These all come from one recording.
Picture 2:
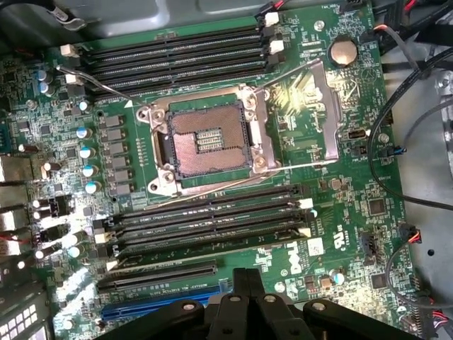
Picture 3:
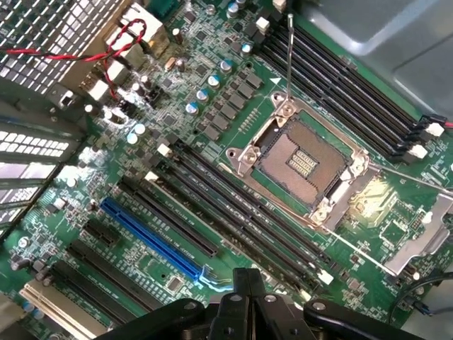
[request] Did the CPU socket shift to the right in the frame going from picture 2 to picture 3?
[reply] yes
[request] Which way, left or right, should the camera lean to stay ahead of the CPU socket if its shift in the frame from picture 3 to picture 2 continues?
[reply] left
